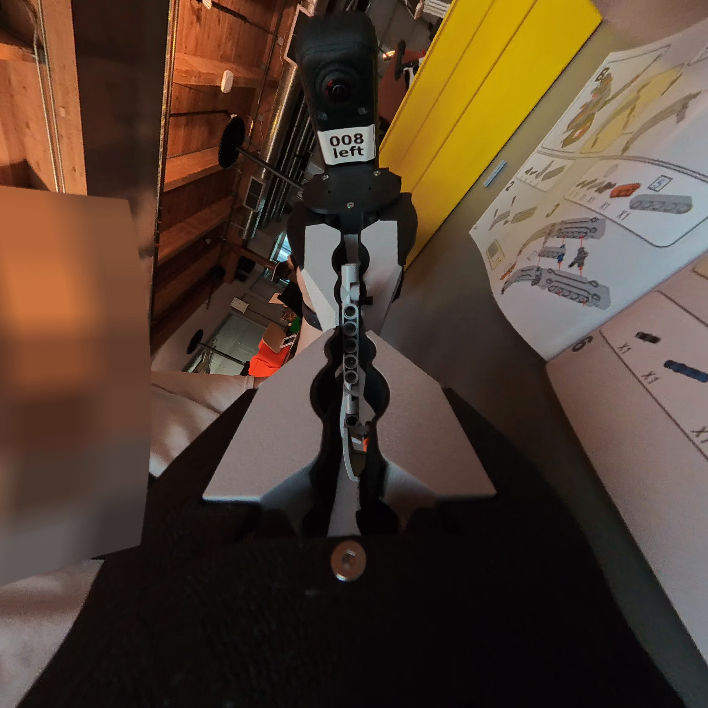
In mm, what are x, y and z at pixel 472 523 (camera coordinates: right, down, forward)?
(24, 34, 59)

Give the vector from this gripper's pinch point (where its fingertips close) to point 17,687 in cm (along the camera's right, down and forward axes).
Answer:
(-24.6, 25.9, 6.6)

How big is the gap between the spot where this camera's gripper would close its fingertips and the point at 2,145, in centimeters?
398.4

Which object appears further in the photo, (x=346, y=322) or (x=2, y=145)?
(x=2, y=145)

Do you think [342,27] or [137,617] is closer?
[137,617]

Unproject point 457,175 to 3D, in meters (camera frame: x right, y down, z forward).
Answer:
(0.105, -0.181, 0.301)

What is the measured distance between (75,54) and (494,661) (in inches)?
141.57

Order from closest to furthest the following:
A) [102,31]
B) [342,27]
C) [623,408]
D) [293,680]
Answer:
1. [293,680]
2. [623,408]
3. [342,27]
4. [102,31]

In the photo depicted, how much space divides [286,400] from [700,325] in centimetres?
11.2

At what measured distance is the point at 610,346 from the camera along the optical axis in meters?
0.095

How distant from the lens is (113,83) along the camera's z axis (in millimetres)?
2212

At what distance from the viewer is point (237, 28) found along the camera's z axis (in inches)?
173.36

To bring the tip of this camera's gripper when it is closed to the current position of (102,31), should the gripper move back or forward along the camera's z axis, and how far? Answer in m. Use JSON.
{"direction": "forward", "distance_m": 1.871}

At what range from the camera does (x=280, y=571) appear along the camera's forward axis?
0.161 feet

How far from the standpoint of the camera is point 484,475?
0.068 metres

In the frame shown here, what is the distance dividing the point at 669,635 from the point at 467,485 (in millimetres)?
52

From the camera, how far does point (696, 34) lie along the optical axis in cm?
12.4

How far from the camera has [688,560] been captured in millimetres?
62

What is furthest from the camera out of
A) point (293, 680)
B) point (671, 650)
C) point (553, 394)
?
point (553, 394)

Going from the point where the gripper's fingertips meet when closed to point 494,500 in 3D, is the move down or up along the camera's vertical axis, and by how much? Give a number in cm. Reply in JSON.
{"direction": "down", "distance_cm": 4.4}

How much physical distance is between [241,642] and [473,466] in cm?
5.4

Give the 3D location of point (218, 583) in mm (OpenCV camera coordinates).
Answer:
(-22, 37, 47)

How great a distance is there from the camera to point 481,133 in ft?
0.896

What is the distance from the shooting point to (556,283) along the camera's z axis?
0.118 m

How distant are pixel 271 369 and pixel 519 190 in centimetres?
293.5

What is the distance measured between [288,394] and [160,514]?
0.042 metres

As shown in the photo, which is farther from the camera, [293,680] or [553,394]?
[553,394]
